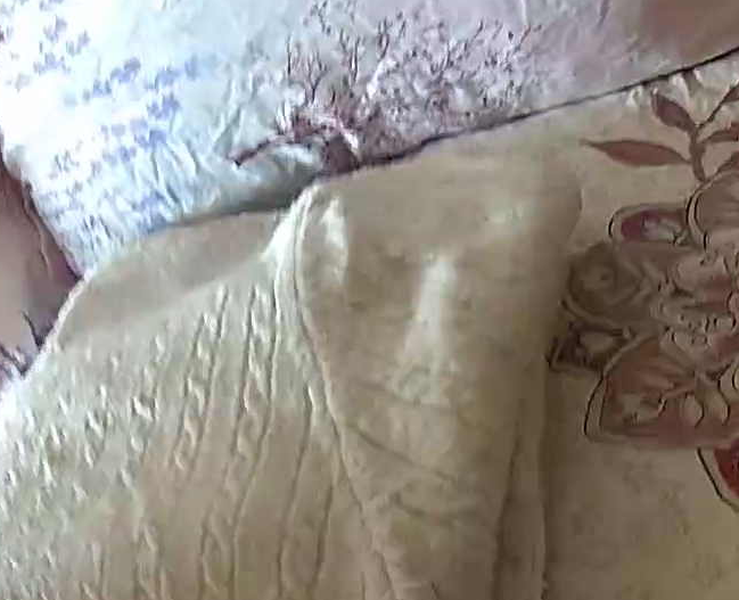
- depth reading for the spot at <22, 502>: 208 millimeters.
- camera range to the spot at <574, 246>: 224 millimeters.
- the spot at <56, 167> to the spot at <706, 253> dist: 295 millimeters.
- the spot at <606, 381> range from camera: 180 millimeters.
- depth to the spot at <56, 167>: 325 millimeters.
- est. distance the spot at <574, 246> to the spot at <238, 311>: 109 millimeters.
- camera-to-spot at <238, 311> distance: 204 millimeters.
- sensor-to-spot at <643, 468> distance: 156 millimeters.
